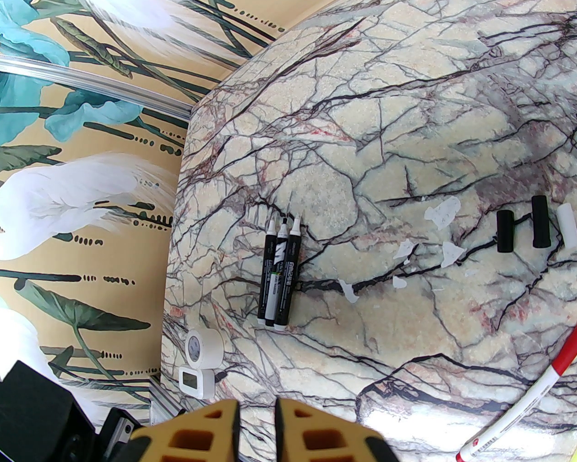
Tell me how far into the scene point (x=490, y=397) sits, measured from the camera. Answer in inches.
roughly 6.7 in

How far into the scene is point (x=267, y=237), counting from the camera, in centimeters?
roughly 38.8 cm

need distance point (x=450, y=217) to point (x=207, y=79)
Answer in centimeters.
roughly 64.3 cm

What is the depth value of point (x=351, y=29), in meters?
roughly 0.352 m

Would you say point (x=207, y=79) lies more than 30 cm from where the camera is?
yep

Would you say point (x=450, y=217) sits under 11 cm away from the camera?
nope

